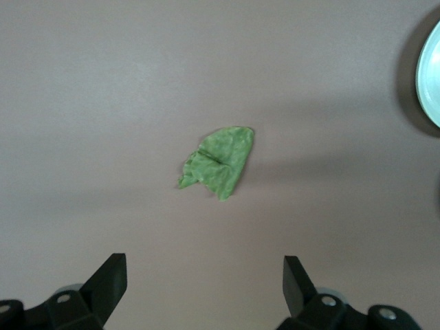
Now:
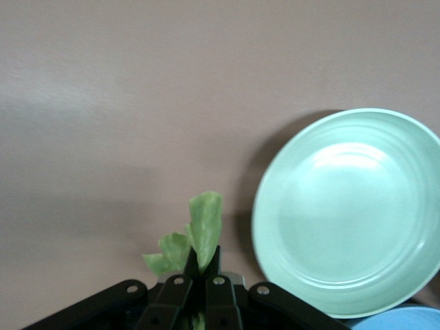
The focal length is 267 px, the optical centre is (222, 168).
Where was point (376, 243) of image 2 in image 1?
out of view
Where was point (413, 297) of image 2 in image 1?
out of view
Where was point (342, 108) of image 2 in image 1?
out of view
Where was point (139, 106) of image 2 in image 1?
[325, 26]
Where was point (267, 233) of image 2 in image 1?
[421, 89]
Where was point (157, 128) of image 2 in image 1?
[337, 38]
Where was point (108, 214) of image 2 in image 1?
[312, 101]
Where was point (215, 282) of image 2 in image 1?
on the gripper
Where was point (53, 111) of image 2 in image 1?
[274, 41]
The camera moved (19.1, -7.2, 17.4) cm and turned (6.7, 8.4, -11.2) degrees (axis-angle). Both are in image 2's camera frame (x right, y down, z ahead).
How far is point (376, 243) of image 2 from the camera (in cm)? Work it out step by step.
Same point in image 1: out of view, so can't triangulate
Depth ≈ 26.6 cm
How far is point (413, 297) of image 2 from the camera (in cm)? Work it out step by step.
Same point in image 1: out of view, so can't triangulate
Depth ≈ 28.5 cm
